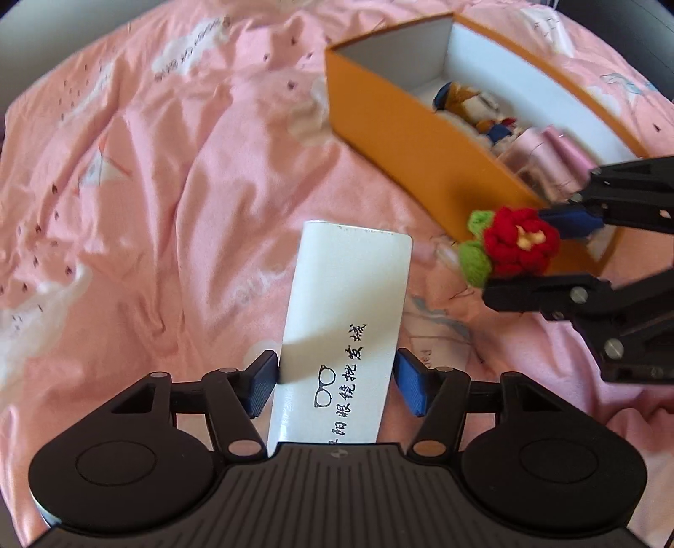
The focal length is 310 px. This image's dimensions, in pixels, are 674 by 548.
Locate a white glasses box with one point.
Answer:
(350, 287)

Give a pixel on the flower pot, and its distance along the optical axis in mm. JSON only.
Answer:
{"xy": [518, 245], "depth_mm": 114}

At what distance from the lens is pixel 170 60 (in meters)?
0.40

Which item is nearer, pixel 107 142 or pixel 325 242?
pixel 325 242

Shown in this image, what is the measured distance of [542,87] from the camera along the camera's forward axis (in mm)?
263

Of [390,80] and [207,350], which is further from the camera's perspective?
[390,80]

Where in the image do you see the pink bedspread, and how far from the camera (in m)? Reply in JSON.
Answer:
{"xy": [169, 190], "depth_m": 0.291}

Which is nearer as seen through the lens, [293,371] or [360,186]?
[293,371]

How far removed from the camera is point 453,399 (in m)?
0.08

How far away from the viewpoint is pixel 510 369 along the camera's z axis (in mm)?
214

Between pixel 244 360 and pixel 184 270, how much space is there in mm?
103

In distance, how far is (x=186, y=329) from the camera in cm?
25.2

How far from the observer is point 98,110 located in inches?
14.14

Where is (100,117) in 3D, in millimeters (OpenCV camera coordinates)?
(-396, -274, 358)

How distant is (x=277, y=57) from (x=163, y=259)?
0.35 m

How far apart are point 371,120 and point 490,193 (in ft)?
0.43

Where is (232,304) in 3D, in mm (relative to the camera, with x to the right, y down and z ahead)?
(-84, 18, 241)

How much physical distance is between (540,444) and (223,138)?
0.36m

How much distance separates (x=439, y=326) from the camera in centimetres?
22.2

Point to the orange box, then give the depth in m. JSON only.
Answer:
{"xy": [400, 139], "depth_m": 0.252}

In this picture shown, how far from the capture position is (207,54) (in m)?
0.40
